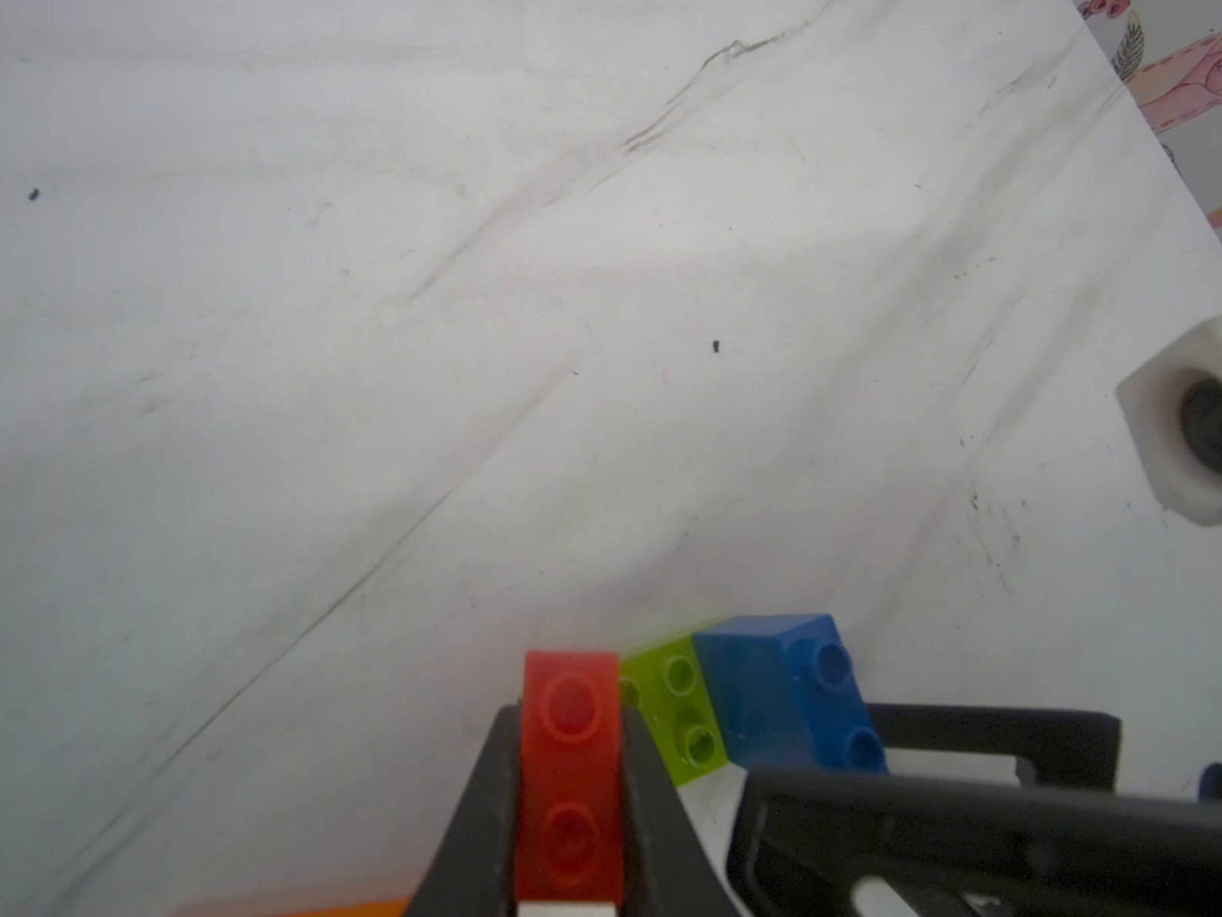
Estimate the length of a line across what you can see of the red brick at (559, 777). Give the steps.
Physical size ≈ 1.4 cm
Edge pixels: (522, 777), (621, 777)
Size in pixels = 621 − 522 = 99 px
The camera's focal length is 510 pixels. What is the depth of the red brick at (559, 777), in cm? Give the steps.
Distance from the camera = focal length × physical size ÷ size in pixels = 510 × 1.4 ÷ 99 = 7.2 cm
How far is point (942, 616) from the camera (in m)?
0.174
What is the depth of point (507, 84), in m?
0.192
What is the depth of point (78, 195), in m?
0.141
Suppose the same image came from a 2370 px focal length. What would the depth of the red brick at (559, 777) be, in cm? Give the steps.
Distance from the camera = focal length × physical size ÷ size in pixels = 2370 × 1.4 ÷ 99 = 33.5 cm
